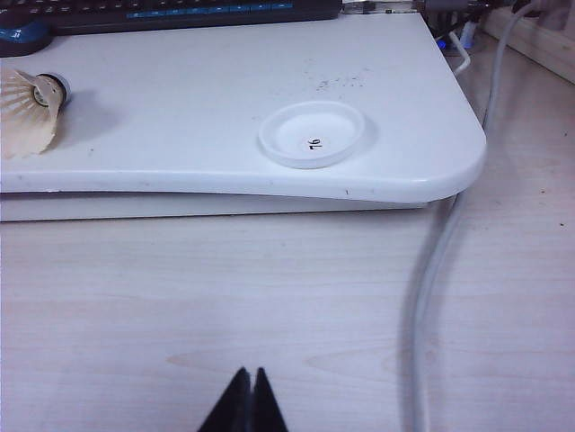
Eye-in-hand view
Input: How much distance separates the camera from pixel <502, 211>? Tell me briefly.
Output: Seen from the camera, pixel <502, 211> lies at a depth of 11.2 inches.
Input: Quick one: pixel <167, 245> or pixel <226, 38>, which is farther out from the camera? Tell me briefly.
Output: As for pixel <226, 38> and pixel <167, 245>, the farther away is pixel <226, 38>.
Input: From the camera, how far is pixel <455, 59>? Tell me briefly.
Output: In this image, the depth of pixel <455, 59> is roughly 16.9 inches.
